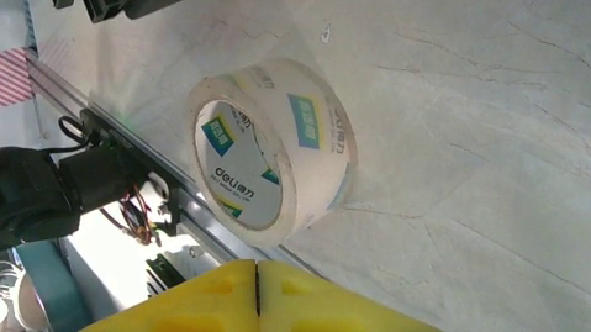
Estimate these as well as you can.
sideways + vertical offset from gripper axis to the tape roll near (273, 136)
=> Shift 0.4 in to the right and 1.9 in down.
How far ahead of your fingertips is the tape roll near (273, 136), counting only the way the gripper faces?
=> Looks like 5.5 in.
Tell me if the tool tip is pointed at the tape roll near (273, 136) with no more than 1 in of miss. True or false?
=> false
